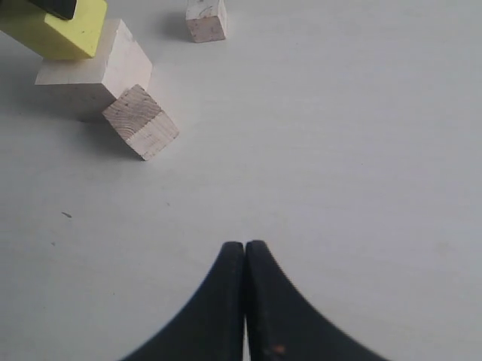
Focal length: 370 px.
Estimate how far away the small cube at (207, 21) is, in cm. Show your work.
Actual size ~ 4.7 cm
Edges: (186, 21), (226, 21)
Size in the image = 226 - 186 = 40 px
Distance from the camera = focal length * actual size / size in the image = 370 * 4.7 / 40 = 43.5 cm
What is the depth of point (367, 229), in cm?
33.4
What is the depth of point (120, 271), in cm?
36.9
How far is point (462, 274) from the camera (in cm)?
30.6
